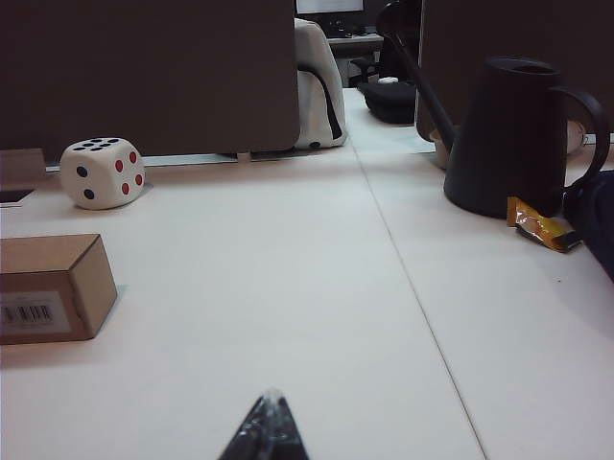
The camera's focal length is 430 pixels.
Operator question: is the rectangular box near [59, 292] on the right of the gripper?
no

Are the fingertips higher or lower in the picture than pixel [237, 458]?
higher

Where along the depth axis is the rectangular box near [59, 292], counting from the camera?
0.342 m

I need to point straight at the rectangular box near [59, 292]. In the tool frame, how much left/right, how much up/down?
left by 0.193 m, down by 0.139 m

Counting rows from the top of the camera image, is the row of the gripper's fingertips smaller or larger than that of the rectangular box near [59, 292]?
larger

